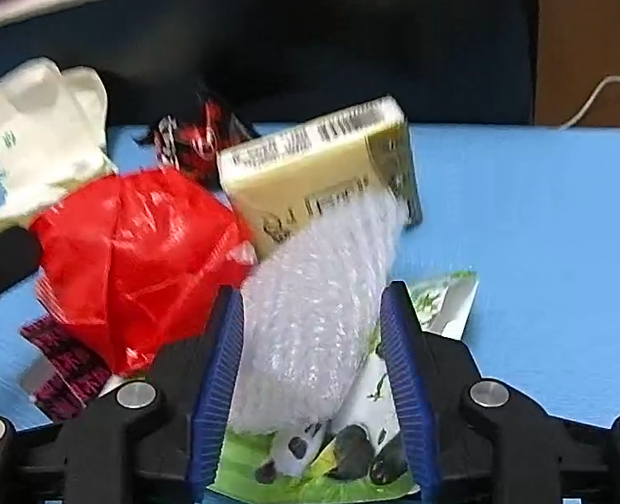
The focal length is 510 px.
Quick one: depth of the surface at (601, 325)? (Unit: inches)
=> approx. 6.6 inches
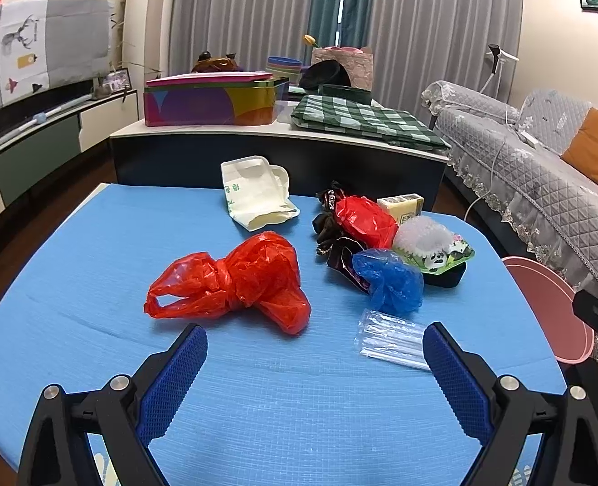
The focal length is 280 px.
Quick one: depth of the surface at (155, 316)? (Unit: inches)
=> approx. 8.4 inches
